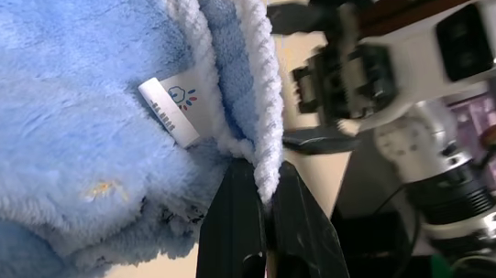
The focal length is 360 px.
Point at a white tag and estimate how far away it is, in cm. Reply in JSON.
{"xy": [156, 96], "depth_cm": 12.9}
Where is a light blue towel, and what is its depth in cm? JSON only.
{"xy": [60, 181], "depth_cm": 10.4}
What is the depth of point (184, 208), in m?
0.114
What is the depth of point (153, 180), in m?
0.116
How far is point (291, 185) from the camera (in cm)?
9.7
